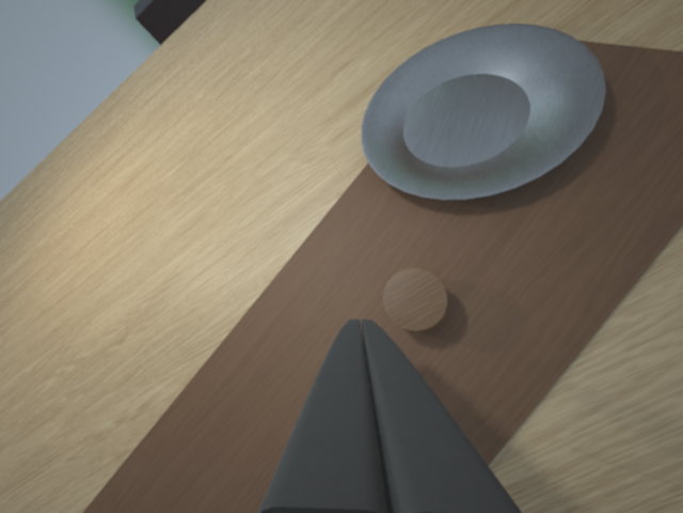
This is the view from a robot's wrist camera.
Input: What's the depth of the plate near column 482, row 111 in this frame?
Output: Roughly 8.0in.
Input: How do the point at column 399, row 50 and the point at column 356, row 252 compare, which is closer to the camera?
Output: Should be the point at column 356, row 252.
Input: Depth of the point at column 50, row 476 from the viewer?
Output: Roughly 10.6in.
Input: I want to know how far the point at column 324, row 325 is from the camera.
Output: Estimated at 7.9in.
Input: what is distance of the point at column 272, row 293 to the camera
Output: It's roughly 9.1in from the lens.
